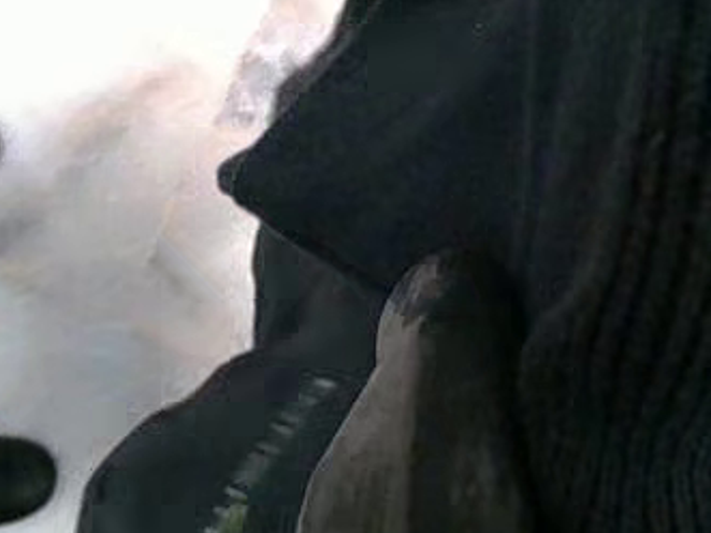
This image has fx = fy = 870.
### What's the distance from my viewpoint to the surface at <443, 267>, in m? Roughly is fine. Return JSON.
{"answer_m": 0.09}

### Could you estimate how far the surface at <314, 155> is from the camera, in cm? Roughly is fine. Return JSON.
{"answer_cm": 14}

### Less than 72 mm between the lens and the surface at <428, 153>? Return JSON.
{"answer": false}

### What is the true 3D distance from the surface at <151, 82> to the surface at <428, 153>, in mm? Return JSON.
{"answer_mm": 661}

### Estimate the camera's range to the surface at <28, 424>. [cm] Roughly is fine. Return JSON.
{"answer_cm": 68}

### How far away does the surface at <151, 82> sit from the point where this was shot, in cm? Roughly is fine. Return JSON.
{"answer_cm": 74}

